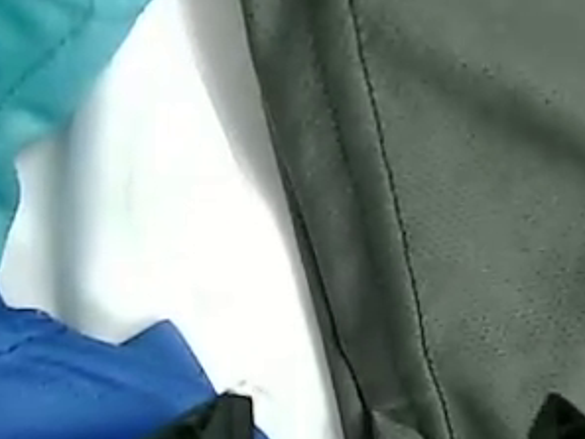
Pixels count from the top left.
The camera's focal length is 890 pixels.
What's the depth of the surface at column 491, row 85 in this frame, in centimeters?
15.1 centimeters
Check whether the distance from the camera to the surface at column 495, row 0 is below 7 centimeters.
no
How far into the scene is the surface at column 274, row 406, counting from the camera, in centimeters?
17.9 centimeters
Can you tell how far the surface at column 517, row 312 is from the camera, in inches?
6.8 inches
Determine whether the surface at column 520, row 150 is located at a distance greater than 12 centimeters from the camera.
yes
